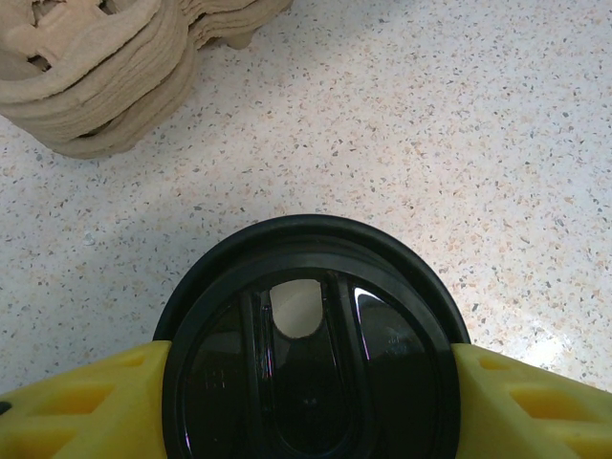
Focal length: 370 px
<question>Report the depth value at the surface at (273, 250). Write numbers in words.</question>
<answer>Nine centimetres.</answer>
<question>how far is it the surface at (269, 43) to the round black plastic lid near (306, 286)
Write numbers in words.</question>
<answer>Twenty-three centimetres.</answer>
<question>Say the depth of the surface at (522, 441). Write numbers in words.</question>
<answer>Six centimetres.</answer>
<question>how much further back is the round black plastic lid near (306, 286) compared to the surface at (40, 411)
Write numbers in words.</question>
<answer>Two centimetres.</answer>
